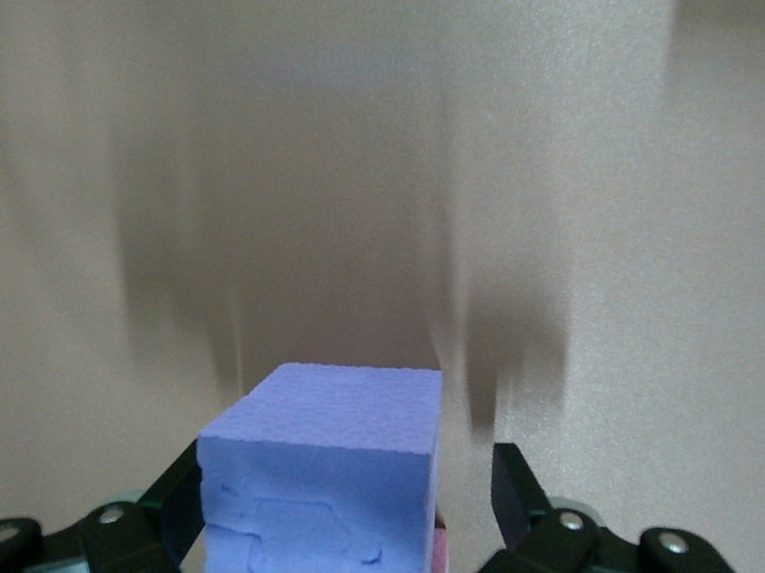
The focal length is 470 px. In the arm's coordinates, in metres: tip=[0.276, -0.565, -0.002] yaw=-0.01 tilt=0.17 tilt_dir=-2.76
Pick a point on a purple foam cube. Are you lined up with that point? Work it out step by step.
Purple foam cube: pixel (320, 473)
Going straight down, the gripper lands at: (357, 466)
Gap right in the picture ≈ 0.003 m
Gap up in the picture ≈ 0.027 m
Picture right, in the arm's axes = (cos(yaw), sin(yaw)) = (cos(-0.01), sin(-0.01)) = (1.000, -0.010)
Picture up, in the arm's axes = (-sin(yaw), cos(yaw)) = (0.010, 1.000)
Move = gap right · picture right + gap up · picture up = 0.003 · (1.000, -0.010) + 0.027 · (0.010, 1.000) = (0.003, 0.027) m
Goal = tip + move = (0.276, -0.565) + (0.003, 0.027) = (0.279, -0.538) m
Distance to move = √(0.003² + 0.027²) = 0.027 m
Lined up (within 0.02 m)? 0.027 ≥ 0.02, so no
